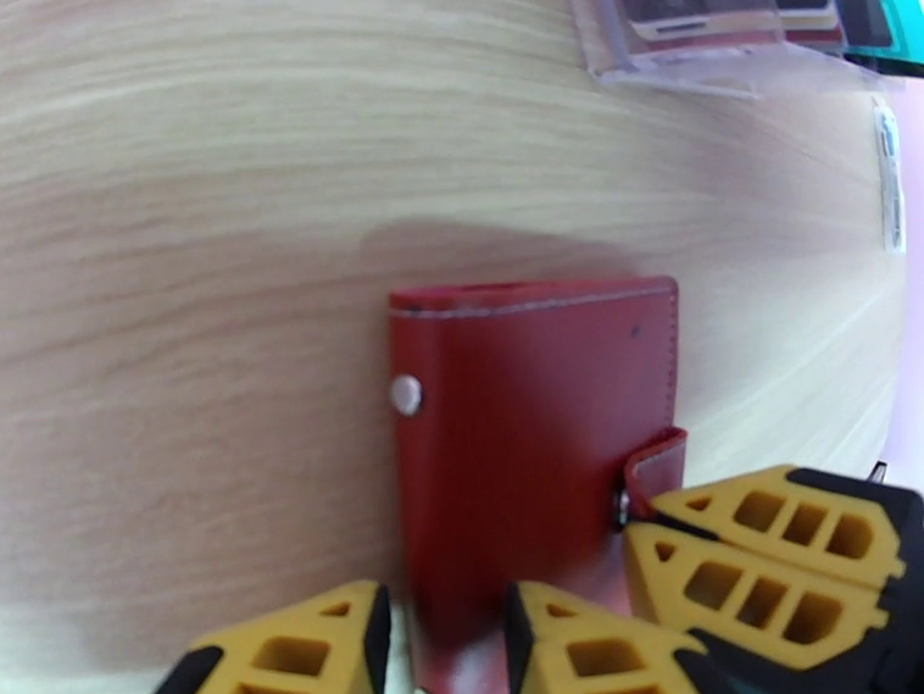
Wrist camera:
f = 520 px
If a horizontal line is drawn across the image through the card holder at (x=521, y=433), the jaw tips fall below it.
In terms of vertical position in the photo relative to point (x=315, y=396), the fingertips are further down.
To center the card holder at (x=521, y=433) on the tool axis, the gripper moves 12 mm right and 29 mm up.
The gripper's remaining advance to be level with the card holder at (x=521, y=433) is 16 mm.
